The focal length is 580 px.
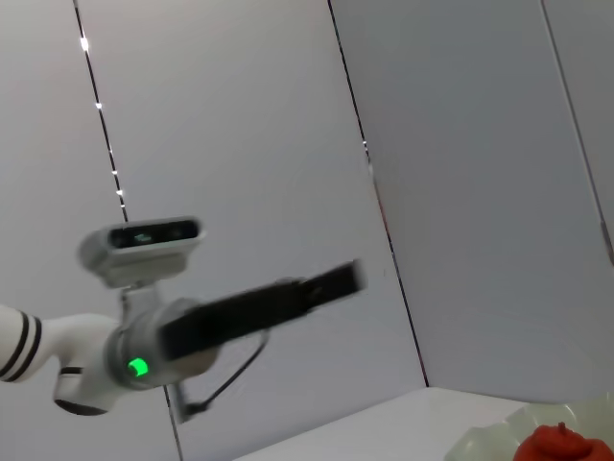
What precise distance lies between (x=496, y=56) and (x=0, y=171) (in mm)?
667

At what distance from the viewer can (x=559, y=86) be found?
627 millimetres

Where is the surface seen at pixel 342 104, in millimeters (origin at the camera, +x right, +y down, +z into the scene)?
(50, -217, 987)

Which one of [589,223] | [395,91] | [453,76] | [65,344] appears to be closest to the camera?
[65,344]

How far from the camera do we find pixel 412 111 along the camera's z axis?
0.857m

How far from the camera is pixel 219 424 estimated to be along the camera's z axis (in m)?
0.870

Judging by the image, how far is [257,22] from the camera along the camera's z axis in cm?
95.1

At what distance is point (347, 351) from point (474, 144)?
395 millimetres

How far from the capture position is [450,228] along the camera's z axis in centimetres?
84.0

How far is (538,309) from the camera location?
2.378ft

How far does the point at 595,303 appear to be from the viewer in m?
0.650

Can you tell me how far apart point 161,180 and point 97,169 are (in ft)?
0.296

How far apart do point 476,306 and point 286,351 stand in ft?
0.981

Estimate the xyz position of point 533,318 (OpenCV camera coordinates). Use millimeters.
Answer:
(278, 109, 736)

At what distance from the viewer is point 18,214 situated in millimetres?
806

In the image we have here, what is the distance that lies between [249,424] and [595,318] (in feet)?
1.674

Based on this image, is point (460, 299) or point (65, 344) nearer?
point (65, 344)

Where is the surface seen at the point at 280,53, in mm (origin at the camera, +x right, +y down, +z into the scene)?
(-54, -293, 958)

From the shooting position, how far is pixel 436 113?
810mm

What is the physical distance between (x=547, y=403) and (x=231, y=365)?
0.444m

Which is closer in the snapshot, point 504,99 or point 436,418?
point 504,99

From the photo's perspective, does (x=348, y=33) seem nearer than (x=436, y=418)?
No

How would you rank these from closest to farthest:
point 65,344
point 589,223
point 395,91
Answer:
point 65,344 → point 589,223 → point 395,91
